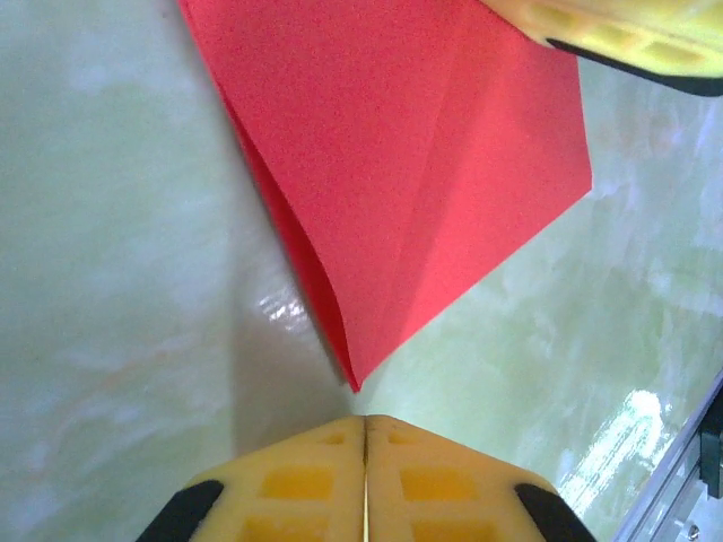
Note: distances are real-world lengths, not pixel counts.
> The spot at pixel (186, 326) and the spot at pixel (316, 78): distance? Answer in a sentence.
The distance from the spot at pixel (186, 326) to the spot at pixel (316, 78) is 4.6 centimeters.
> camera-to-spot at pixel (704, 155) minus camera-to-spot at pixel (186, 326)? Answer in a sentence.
In this image, the spot at pixel (704, 155) is behind the spot at pixel (186, 326) by roughly 11.6 centimeters.
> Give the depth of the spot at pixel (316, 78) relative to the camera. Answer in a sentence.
The spot at pixel (316, 78) is at a depth of 7.4 centimeters.
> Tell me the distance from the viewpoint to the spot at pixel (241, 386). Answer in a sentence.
In camera coordinates, the spot at pixel (241, 386) has a depth of 7.8 centimeters.
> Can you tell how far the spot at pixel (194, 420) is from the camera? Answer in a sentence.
The camera sees the spot at pixel (194, 420) at a depth of 7.4 centimeters.
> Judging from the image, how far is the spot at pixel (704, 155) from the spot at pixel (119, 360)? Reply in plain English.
Straight-line distance, the spot at pixel (704, 155) to the spot at pixel (119, 360): 22.6 centimeters.
